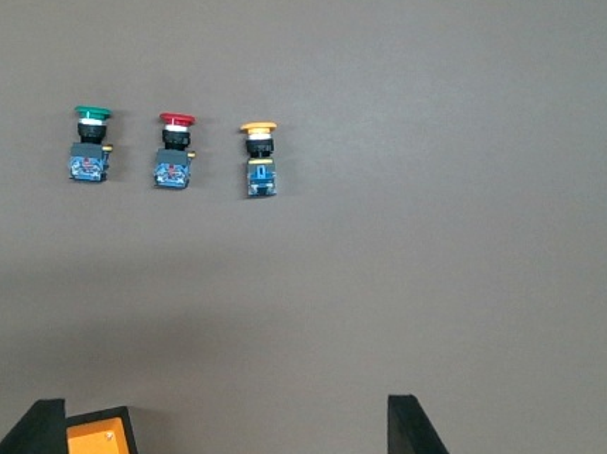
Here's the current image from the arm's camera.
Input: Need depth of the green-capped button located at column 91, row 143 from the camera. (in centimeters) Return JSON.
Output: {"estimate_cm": 55.5}
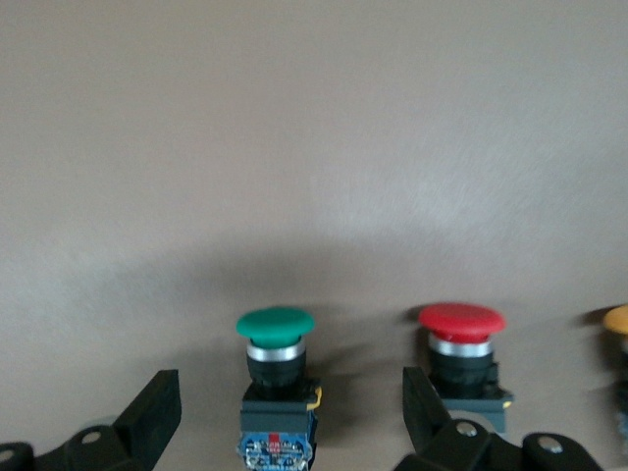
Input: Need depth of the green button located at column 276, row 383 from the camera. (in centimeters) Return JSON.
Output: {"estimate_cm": 18.1}
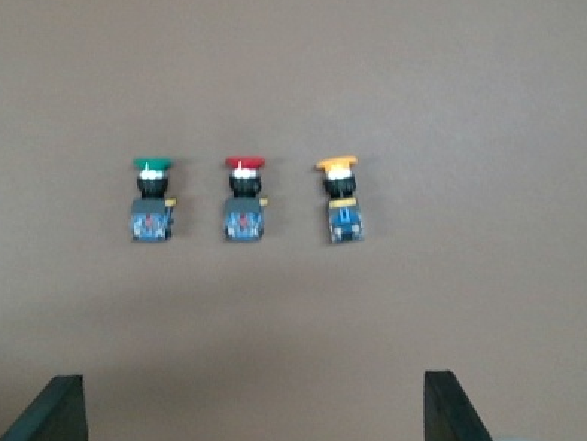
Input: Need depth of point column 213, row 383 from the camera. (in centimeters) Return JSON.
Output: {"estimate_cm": 57.4}
